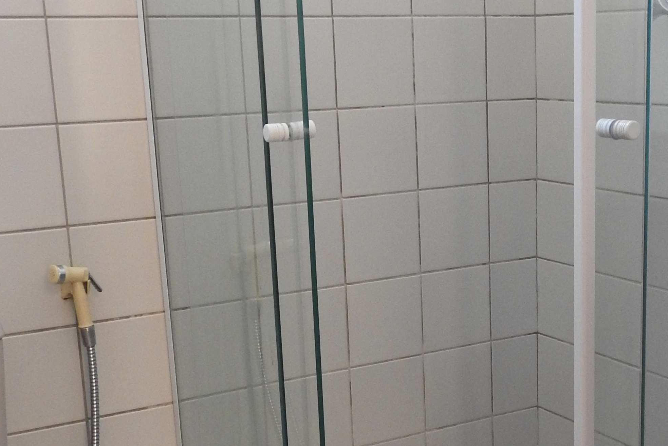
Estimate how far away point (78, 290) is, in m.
1.663
